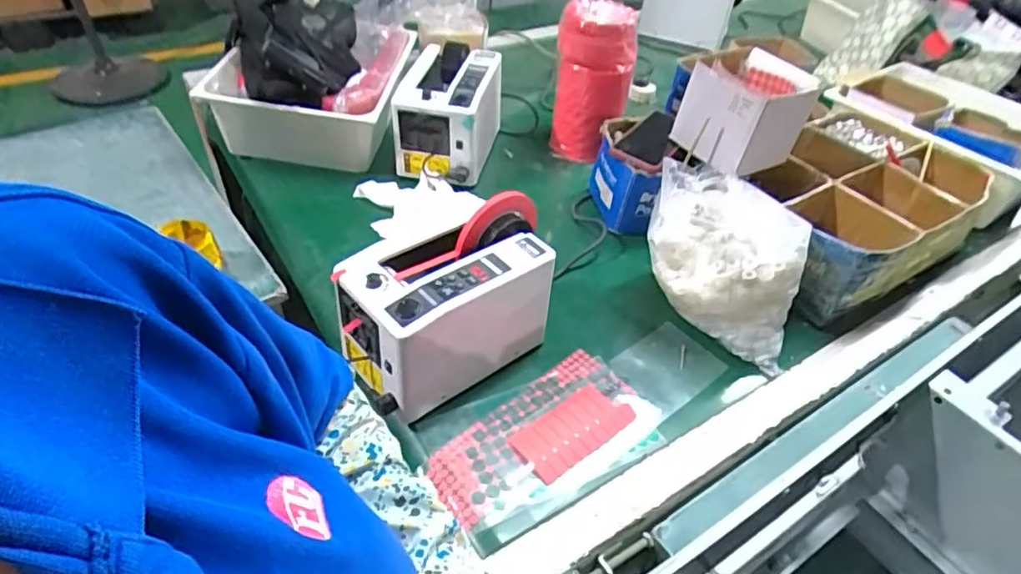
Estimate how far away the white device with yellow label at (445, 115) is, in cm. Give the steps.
Edges: (447, 43), (448, 182)
Actual span ≈ 24.6 cm
Apparent span = √((448 - 447)² + (182 - 43)²) = 139 px
Focal length ≈ 590 px
Depth = focal length × actual span / apparent span = 590 × 24.6 / 139 = 104.4 cm
